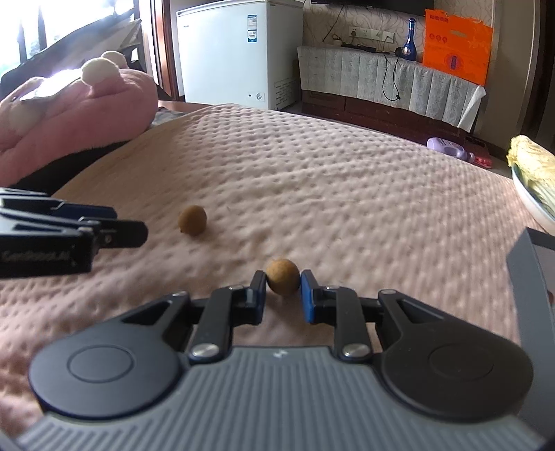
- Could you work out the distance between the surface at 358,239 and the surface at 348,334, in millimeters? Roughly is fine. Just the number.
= 155
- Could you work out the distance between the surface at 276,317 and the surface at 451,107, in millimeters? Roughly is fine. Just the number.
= 1610
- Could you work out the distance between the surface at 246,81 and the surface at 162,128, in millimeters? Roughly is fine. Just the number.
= 1417
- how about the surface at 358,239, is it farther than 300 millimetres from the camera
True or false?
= False
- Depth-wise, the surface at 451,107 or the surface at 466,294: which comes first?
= surface at 466,294
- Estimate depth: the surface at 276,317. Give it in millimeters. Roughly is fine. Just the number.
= 158
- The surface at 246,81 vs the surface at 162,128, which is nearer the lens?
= surface at 162,128
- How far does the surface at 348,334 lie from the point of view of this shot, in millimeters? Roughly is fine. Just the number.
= 64
